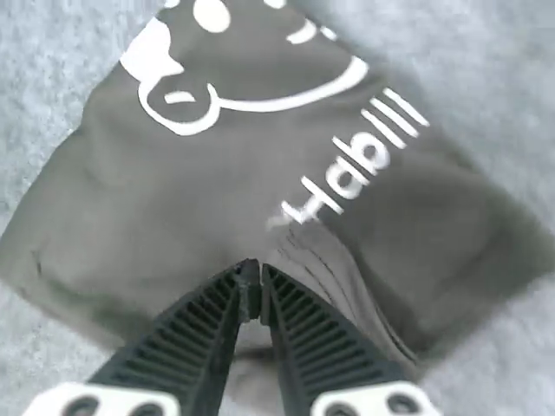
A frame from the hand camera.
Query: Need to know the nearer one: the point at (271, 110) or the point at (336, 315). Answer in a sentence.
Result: The nearer one is the point at (336, 315).
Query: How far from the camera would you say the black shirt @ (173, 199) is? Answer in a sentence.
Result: I'd say 16.2 cm.
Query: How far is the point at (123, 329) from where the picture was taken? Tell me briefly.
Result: Looks like 17.0 cm.
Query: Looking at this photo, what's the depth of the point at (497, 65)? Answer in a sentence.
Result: The camera is 16.7 cm from the point at (497, 65).
